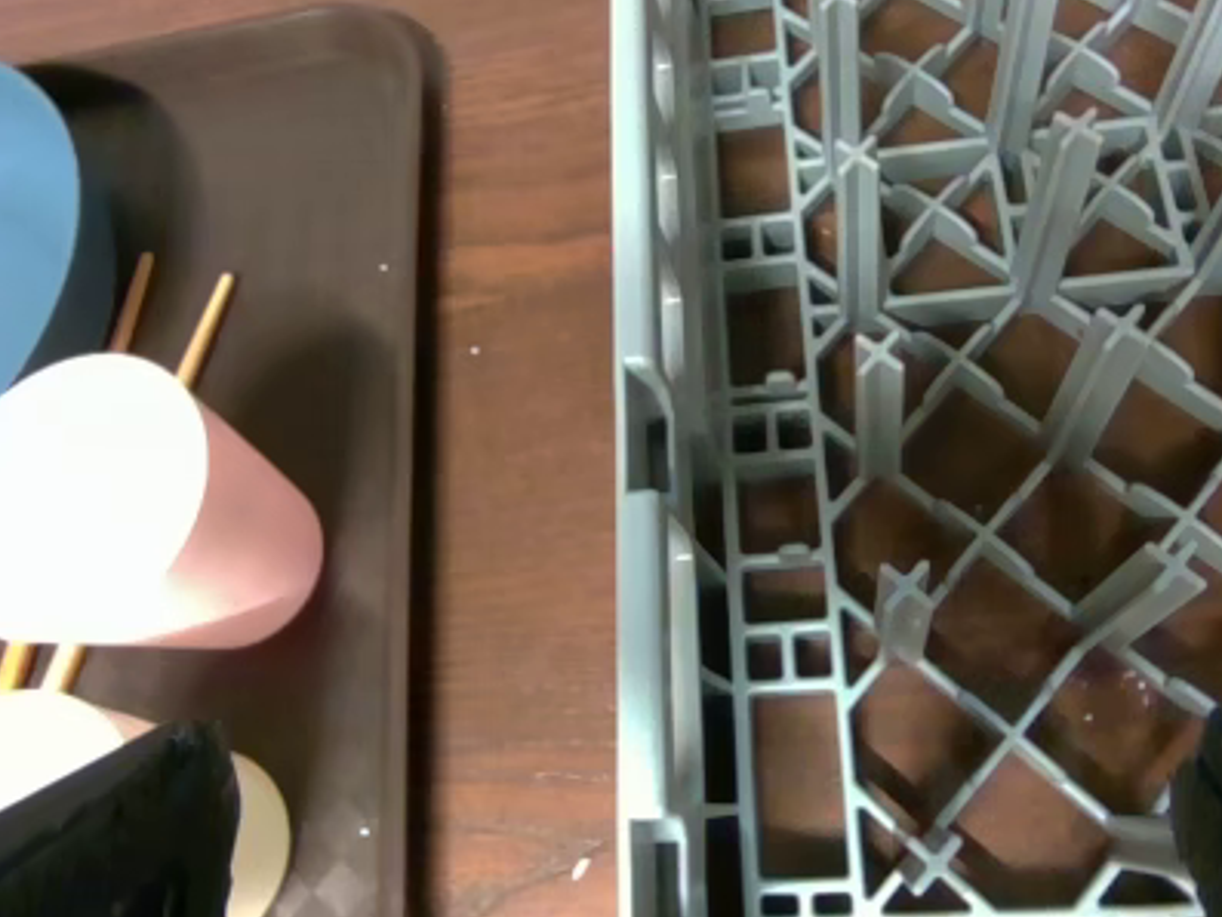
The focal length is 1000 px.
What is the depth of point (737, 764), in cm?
27.2
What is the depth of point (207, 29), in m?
0.407
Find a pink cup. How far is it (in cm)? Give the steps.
Location: (124, 533)
Endpoints: (123, 645), (131, 359)
Apparent span = √((131 - 123)² + (645 - 359)²) = 286 px
Physical span ≈ 7.5 cm
Distance = focal length × physical span / apparent span = 1000 × 7.5 / 286 = 26.2 cm
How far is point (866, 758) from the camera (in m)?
0.279
